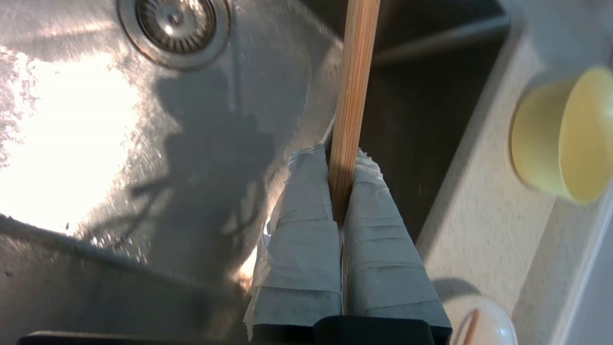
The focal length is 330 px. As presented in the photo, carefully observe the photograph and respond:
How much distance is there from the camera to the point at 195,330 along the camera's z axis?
15.33 inches

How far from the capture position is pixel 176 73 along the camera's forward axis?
38.7 centimetres

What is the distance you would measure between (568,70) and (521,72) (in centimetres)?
8.4

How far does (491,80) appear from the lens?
1.026 ft

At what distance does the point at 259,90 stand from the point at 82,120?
0.672 feet

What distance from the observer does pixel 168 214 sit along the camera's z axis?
15.00 inches

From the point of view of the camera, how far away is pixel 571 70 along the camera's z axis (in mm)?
355

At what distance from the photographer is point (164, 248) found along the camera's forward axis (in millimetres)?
378

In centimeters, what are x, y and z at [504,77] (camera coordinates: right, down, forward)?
(18.4, -8.8, 30.7)

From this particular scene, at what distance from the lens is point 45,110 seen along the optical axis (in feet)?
1.084

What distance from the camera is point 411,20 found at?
379mm

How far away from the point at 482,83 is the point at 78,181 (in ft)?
1.381

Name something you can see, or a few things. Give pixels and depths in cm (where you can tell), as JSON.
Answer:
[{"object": "pale yellow bowl", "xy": [566, 133], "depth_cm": 27.5}, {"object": "counter", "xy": [479, 212], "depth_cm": 30.1}, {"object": "cream-white dish", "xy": [485, 328], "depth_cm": 29.8}, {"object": "thin wooden stick", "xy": [354, 84]}]

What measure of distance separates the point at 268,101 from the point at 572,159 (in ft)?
1.085

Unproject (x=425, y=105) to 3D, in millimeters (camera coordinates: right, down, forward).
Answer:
(128, -72, 358)
